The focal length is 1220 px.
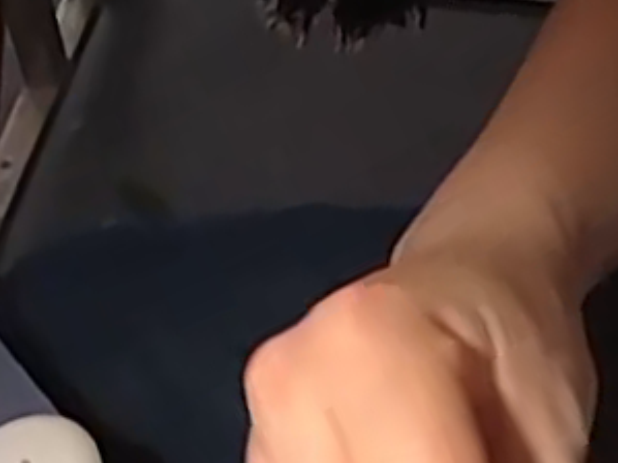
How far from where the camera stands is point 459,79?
4.760ft

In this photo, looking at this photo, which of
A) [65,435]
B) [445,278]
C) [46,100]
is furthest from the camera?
[46,100]

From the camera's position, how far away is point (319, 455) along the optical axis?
208 millimetres

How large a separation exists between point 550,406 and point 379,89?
4.044ft

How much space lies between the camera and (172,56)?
1371 mm

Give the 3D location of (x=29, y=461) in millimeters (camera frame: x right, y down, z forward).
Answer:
(-89, 74, 393)

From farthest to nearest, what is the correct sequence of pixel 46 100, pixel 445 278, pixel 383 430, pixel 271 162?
pixel 271 162 → pixel 46 100 → pixel 445 278 → pixel 383 430

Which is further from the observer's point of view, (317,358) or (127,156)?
(127,156)

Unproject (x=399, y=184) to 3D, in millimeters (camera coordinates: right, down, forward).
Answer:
(108, -56, 1444)

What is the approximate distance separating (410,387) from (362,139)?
125.1 cm

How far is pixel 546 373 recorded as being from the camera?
0.754ft

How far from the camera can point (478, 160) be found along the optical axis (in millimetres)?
310

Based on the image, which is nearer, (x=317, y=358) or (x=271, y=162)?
(x=317, y=358)

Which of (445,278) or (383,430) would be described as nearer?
(383,430)

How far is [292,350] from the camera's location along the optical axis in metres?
0.224

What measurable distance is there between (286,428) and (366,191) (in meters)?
1.242

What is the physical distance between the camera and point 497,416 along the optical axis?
0.733 ft

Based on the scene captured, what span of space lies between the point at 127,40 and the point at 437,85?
374mm

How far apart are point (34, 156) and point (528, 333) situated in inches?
43.70

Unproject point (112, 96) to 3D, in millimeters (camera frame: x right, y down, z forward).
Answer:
(-218, -150, 1338)

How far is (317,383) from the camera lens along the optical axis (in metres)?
0.215

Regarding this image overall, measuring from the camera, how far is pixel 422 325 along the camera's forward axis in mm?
214

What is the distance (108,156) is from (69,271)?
78.0cm
